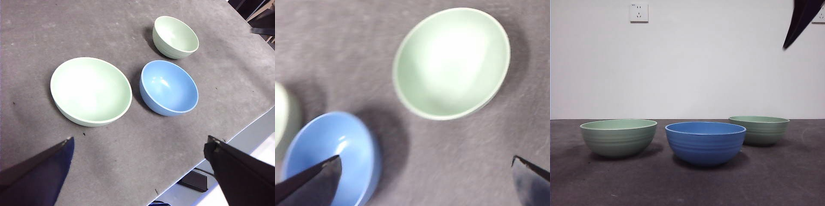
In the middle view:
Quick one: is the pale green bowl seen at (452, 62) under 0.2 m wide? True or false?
True.
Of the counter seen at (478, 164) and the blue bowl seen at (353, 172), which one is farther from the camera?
The blue bowl.
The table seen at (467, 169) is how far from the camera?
Roughly 0.292 m.
